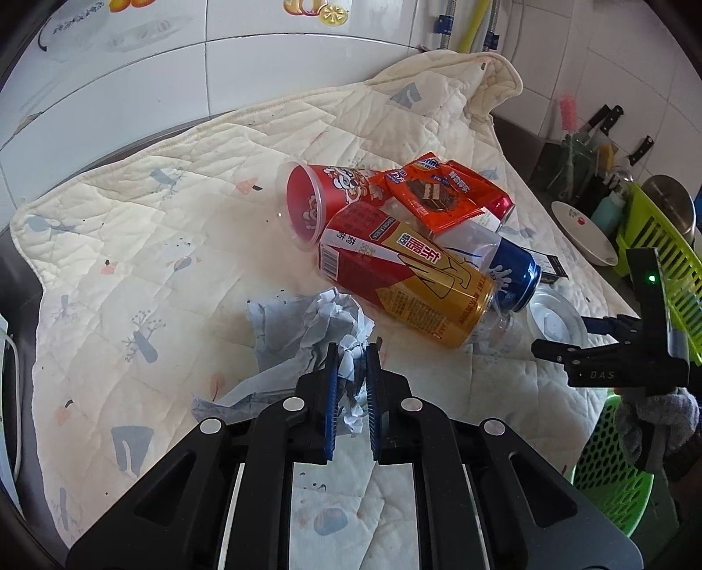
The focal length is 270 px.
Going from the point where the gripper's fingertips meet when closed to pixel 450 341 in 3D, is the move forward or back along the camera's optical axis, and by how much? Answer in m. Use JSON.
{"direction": "forward", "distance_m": 0.068}

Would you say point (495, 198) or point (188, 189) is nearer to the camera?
point (495, 198)

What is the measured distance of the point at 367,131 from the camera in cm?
34.0

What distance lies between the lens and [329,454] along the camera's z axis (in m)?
0.06

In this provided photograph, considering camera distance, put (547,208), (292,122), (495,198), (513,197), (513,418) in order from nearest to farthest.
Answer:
(513,418)
(495,198)
(292,122)
(513,197)
(547,208)

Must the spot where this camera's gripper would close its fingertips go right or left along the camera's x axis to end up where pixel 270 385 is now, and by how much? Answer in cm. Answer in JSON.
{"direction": "left", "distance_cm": 4.5}

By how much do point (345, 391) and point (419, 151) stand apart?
0.33 metres

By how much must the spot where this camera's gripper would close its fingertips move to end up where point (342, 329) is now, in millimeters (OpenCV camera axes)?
(-5, -12, 1)

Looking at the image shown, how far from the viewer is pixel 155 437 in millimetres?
136

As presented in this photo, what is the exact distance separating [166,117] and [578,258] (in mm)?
630

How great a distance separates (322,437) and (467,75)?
432 millimetres

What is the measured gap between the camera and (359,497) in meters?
0.14

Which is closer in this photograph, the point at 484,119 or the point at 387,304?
the point at 387,304

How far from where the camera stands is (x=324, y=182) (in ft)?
0.76

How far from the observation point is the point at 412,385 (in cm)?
19.6

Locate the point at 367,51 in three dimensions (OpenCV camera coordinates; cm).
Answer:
(2.2, -36.0, 30.6)

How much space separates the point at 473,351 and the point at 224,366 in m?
0.21

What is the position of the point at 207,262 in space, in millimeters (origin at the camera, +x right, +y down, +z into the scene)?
(-150, -21, 250)

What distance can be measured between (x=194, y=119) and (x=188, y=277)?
0.21 m

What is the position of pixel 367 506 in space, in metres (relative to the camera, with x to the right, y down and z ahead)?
(0.009, 0.147, 0.134)

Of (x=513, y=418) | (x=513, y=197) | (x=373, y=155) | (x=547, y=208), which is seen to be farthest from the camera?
(x=547, y=208)

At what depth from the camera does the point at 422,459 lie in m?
0.05

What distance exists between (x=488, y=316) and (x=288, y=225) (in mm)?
228

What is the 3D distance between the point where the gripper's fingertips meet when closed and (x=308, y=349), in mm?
23

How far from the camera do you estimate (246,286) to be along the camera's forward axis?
0.780 feet

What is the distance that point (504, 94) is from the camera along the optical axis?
28.2cm

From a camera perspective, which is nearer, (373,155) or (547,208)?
(373,155)
